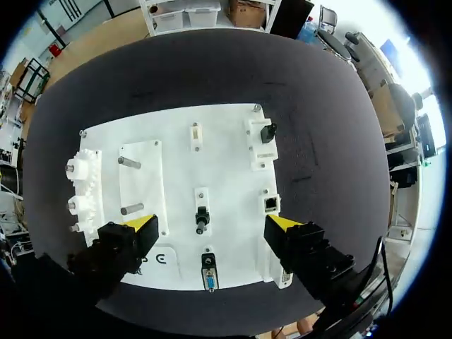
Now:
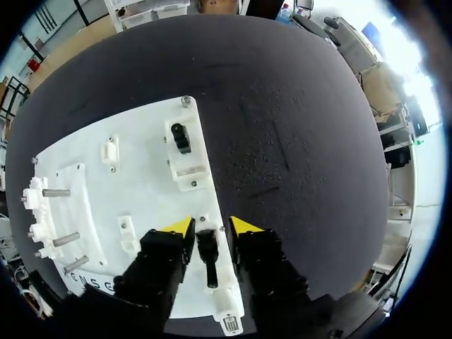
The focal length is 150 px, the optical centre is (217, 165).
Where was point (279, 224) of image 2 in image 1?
[309, 204]
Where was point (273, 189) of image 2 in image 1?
[308, 178]
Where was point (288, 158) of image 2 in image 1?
[318, 157]
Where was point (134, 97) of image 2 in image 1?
[210, 94]
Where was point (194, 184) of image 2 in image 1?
[263, 166]
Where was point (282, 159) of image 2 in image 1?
[314, 158]
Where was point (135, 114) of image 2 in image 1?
[215, 109]
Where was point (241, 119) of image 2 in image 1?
[290, 126]
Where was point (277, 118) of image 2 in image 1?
[312, 128]
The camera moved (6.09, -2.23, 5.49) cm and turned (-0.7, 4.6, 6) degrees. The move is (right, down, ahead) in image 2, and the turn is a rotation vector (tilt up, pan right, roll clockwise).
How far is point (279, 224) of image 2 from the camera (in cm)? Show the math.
Match in image 1: (309, 204)
Lens distortion: too large to triangulate
Estimated depth ≈ 14.4 cm
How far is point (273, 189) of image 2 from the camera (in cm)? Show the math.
Match in image 1: (308, 178)
Lens distortion: too large to triangulate
Estimated depth ≈ 14.9 cm
